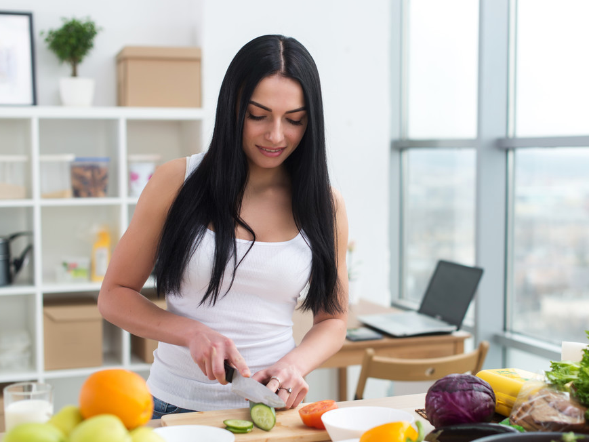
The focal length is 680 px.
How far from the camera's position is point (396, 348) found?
2.66m

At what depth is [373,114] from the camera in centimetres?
350

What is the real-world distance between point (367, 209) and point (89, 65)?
156 centimetres

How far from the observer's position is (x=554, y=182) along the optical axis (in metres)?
2.92

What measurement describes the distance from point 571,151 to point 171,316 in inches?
80.8

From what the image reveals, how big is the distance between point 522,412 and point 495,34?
251cm

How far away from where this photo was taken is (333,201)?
1608mm

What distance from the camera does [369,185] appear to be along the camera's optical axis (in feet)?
11.6

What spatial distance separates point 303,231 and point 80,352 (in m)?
1.92

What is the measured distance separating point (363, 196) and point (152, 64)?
123cm

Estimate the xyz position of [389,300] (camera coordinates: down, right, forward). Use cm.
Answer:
(43, 51, 366)

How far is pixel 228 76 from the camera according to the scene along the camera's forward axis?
1.42m

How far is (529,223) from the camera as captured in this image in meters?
3.09

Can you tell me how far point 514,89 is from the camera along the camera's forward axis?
317 centimetres

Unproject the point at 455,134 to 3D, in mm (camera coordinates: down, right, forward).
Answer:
(-454, 845, 3567)

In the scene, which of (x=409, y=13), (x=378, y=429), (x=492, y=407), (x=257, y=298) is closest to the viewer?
(x=378, y=429)

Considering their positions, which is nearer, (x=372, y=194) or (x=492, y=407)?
(x=492, y=407)

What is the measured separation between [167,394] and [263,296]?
297 mm

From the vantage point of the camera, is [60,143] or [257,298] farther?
[60,143]

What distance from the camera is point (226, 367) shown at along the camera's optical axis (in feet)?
4.11

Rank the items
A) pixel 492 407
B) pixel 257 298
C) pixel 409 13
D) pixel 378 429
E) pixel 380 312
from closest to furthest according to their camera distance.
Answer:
pixel 378 429, pixel 492 407, pixel 257 298, pixel 380 312, pixel 409 13

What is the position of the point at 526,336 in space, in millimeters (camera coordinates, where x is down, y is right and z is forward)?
(537, 1077, 3147)

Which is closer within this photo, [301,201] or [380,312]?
[301,201]
